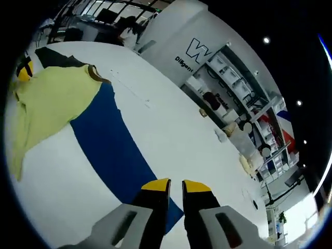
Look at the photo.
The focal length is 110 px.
depth at the blue panel at (111, 150): 20.0 centimeters
camera range to point (114, 197): 14.4 centimeters
point (135, 182) observed depth: 19.1 centimeters
depth of point (119, 100): 31.0 centimeters
point (113, 173) z-depth: 17.2 centimeters
measured depth of point (135, 131): 27.9 centimeters
camera depth of point (218, 78): 217.8 centimeters
estimated depth of point (259, 115): 171.1 centimeters
